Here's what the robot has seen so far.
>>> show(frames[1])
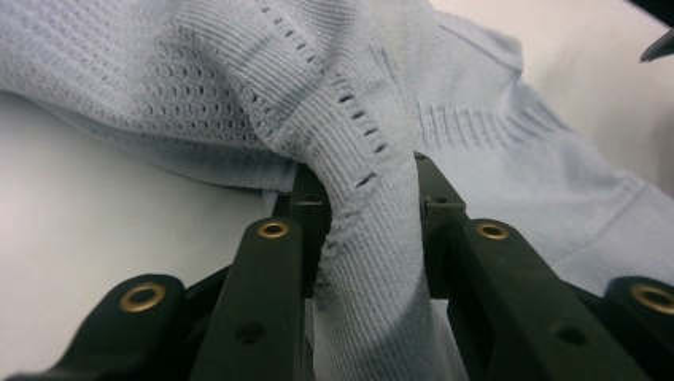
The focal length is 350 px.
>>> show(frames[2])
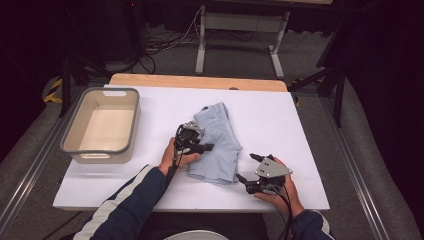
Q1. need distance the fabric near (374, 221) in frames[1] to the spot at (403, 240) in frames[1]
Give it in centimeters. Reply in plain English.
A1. They're about 0.7 cm apart.

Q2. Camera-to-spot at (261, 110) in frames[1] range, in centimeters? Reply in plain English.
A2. 8.1 cm, roughly.

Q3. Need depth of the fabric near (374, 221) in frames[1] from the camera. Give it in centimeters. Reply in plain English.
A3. Depth: 7.2 cm.

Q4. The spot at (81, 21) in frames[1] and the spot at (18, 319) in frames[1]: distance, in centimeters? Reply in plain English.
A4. Approximately 7.9 cm.

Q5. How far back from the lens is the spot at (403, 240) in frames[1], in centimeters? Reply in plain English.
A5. The camera is 7.3 cm from the spot at (403, 240) in frames[1].

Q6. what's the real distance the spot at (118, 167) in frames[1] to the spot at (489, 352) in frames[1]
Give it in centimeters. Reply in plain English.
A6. roughly 11.6 cm

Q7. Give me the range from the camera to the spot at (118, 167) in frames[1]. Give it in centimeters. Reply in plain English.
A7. Depth: 11.1 cm.

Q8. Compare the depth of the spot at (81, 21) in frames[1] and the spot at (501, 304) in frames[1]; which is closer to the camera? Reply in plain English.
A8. The spot at (501, 304) in frames[1], by the look of it.

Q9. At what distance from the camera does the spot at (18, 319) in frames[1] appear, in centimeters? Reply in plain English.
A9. Roughly 8.5 cm from the viewpoint.

